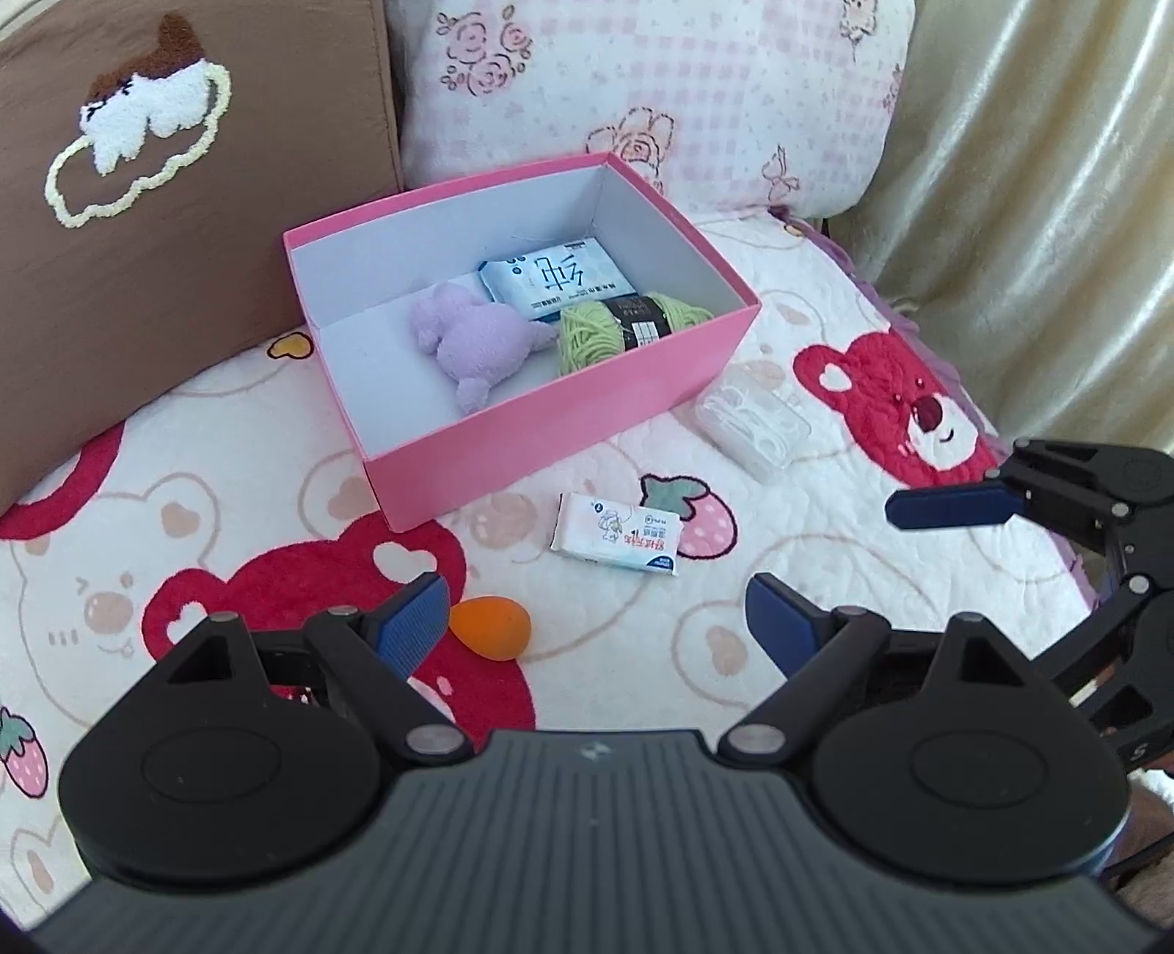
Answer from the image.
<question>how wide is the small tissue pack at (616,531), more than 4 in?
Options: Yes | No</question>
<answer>No</answer>
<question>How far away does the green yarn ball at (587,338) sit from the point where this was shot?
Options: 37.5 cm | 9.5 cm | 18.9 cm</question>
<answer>37.5 cm</answer>
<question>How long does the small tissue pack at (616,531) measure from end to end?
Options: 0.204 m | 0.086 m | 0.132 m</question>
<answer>0.086 m</answer>
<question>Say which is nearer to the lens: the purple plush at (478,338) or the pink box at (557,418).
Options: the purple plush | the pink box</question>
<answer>the pink box</answer>
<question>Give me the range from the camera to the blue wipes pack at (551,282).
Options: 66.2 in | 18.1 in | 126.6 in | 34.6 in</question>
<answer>18.1 in</answer>
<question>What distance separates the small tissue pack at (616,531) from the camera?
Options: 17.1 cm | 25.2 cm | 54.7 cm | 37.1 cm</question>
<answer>37.1 cm</answer>
